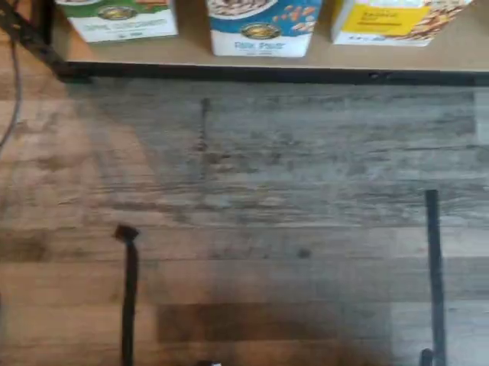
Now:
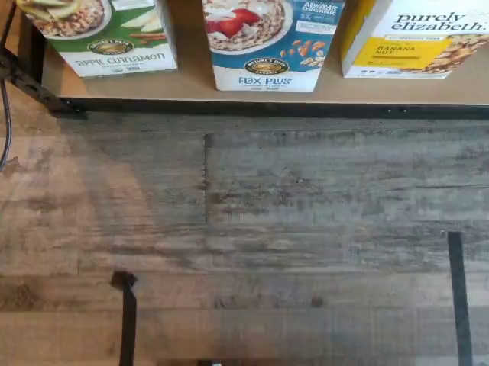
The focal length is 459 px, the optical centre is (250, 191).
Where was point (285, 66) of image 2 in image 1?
[278, 31]
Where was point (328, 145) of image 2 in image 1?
[317, 110]
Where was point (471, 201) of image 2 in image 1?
[447, 162]
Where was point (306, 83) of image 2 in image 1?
[297, 48]
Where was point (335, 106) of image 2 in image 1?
[324, 72]
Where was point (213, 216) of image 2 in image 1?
[209, 176]
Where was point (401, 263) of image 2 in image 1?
[381, 218]
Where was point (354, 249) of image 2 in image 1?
[338, 206]
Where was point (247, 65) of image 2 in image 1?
[243, 30]
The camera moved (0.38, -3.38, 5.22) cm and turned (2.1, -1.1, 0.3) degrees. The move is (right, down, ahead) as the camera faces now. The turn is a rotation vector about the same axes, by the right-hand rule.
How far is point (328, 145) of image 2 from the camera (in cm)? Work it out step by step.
Same point in image 1: (317, 110)
Lens distortion: small
Corrected for the turn = (317, 110) rotated by (-2.1, 1.1, -0.3) degrees = (325, 127)
Parallax in y = 127 − 145 = -18 px
Pixels from centre = 127 − 191 = -64 px
Depth = (focal length × move down − pixels from centre × move ahead) ÷ parallax = (459 × (-3.38) − (-64) × 5.22) ÷ (-18) = (-1551.42 − (-334.08)) ÷ (-18) = -1217.34 ÷ (-18) = 67.6 cm
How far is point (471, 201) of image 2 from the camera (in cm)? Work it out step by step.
Same point in image 1: (447, 162)
Lens distortion: small
Corrected for the turn = (447, 162) rotated by (-2.1, 1.1, -0.3) degrees = (457, 178)
Parallax in y = 178 − 201 = -23 px
Pixels from centre = 178 − 191 = -13 px
Depth = (focal length × move down − pixels from centre × move ahead) ÷ parallax = (459 × (-3.38) − (-13) × 5.22) ÷ (-23) = (-1551.42 − (-67.86)) ÷ (-23) = -1483.56 ÷ (-23) = 64.5 cm
